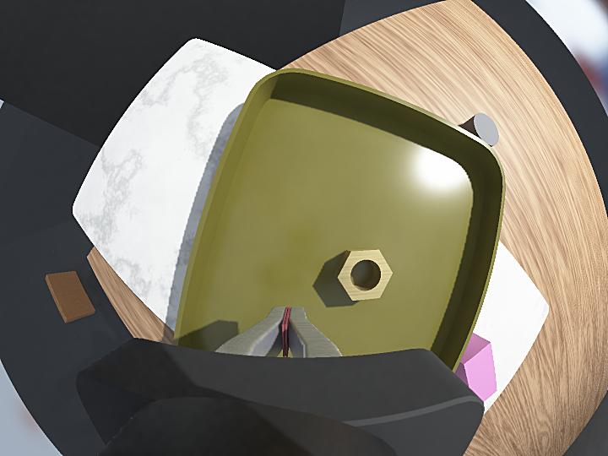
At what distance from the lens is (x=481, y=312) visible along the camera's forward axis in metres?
0.20

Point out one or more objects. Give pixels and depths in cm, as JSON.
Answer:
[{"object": "block", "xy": [478, 367], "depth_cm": 16.1}, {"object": "nut", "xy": [375, 281], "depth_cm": 18.2}, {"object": "tray", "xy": [336, 197], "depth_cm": 19.8}, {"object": "cylinder", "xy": [482, 128], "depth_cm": 18.1}]

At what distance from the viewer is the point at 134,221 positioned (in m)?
0.20

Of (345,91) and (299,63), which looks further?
(299,63)

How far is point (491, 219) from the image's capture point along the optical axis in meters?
0.18

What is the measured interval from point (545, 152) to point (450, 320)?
0.30 meters

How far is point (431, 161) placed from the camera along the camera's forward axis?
200mm

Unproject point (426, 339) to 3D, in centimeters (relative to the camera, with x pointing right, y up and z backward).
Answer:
(11.9, -10.9, -19.2)

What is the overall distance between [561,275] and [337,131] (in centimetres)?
39.5

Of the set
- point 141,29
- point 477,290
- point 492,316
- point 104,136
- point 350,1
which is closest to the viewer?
point 477,290

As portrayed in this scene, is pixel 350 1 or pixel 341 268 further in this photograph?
pixel 350 1

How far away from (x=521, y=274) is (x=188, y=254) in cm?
37.2

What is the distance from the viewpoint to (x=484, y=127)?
18.1 cm

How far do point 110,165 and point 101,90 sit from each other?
0.27 metres

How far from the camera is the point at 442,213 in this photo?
0.648 ft

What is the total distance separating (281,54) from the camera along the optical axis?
58.3cm

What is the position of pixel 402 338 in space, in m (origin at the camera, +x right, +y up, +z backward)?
(0.092, -0.103, -0.192)

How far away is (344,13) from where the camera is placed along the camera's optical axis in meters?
0.96
